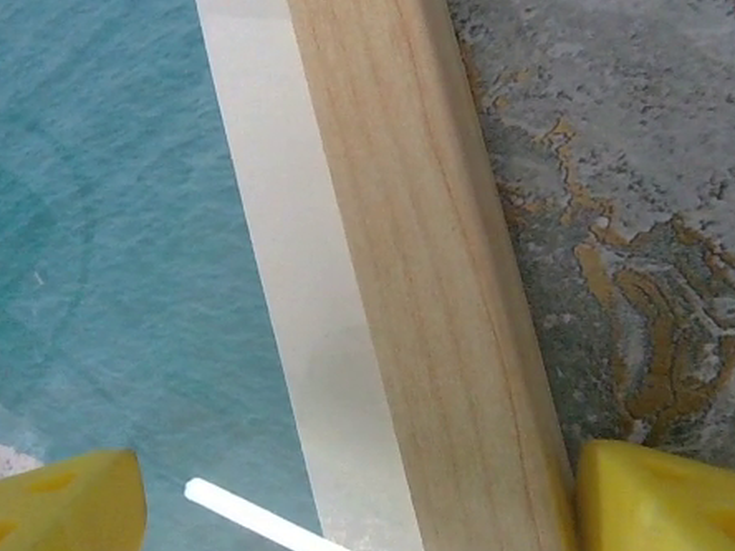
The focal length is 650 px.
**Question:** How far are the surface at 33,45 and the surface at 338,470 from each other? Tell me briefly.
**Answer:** About 0.12 m.

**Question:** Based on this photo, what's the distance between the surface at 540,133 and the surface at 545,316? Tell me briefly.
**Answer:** Around 0.03 m, point to point.

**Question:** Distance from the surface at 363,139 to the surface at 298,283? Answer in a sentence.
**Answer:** That's roughly 0.03 m.

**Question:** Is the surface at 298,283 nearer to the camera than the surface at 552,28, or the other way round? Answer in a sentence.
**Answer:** The surface at 552,28 is closer to the camera.

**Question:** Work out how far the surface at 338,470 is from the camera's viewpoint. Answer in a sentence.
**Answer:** That's 0.12 m.

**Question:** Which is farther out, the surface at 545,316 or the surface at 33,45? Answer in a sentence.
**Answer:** The surface at 33,45 is deeper.

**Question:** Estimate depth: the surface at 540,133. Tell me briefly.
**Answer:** 0.10 m.

